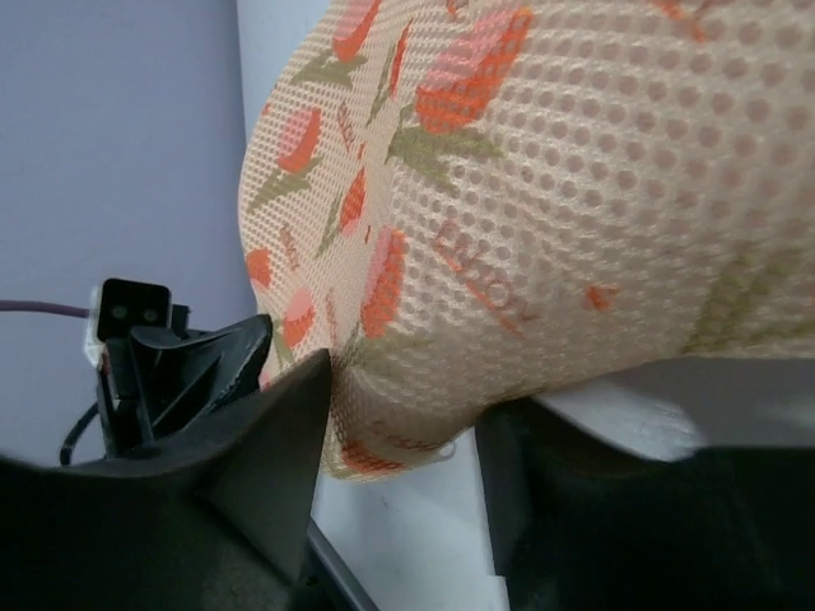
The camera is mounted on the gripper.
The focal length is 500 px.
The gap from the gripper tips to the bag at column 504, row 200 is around 82 millimetres.
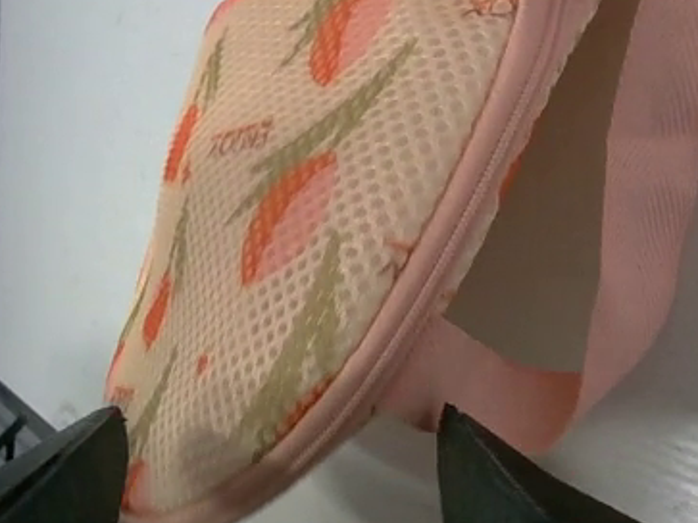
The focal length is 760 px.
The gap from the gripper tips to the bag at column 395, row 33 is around 81 millimetres.
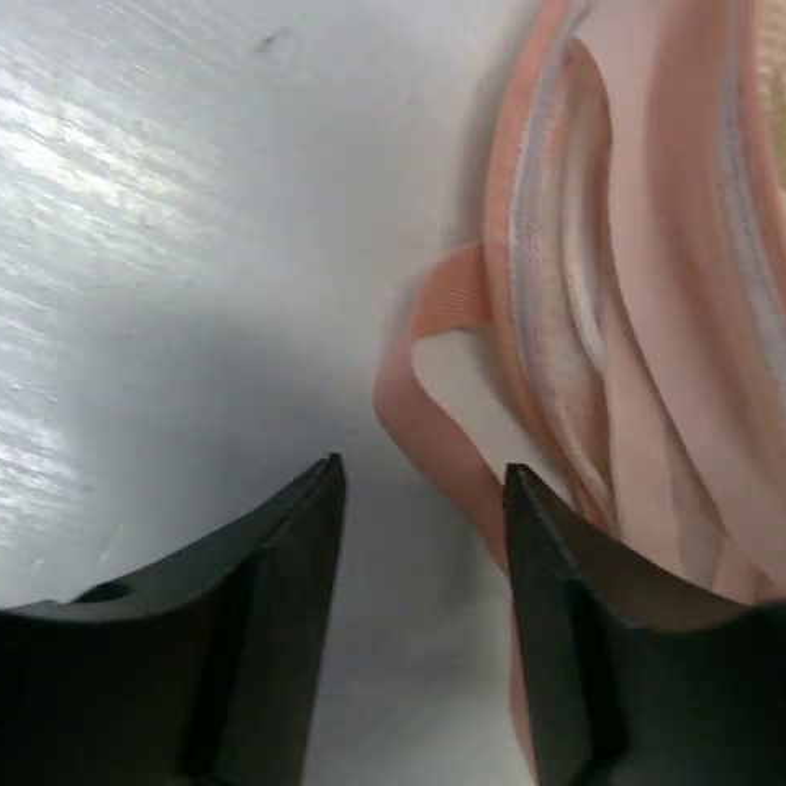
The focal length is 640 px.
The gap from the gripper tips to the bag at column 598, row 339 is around 50 millimetres.
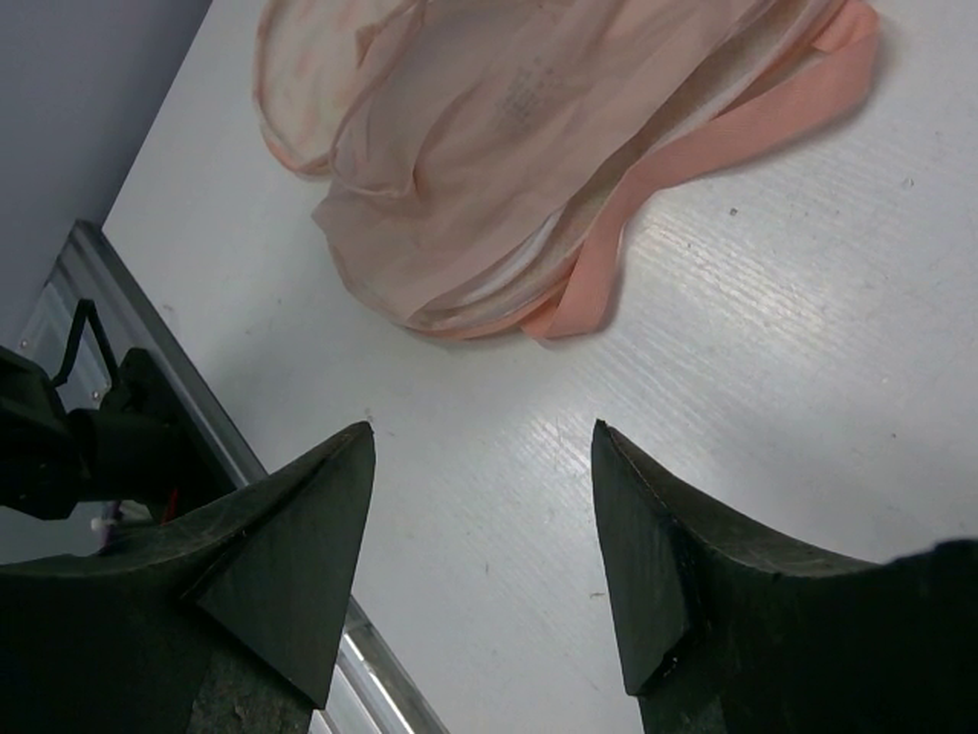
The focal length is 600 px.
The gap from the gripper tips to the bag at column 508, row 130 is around 189 millimetres.
